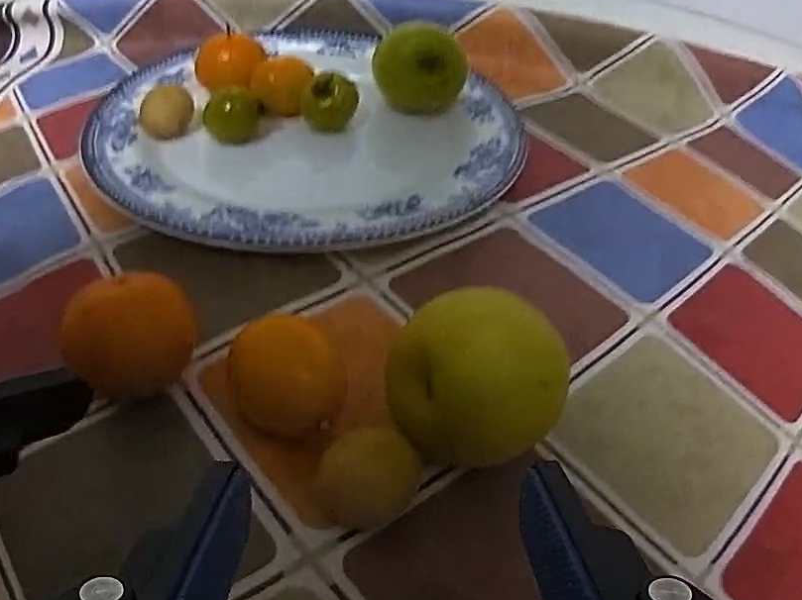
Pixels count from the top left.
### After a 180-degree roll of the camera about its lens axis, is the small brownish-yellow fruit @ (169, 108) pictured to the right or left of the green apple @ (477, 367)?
right

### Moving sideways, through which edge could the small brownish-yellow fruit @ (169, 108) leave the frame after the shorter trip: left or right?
left

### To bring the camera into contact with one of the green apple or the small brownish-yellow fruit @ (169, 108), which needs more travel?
the small brownish-yellow fruit

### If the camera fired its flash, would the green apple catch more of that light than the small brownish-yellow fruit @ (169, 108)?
yes

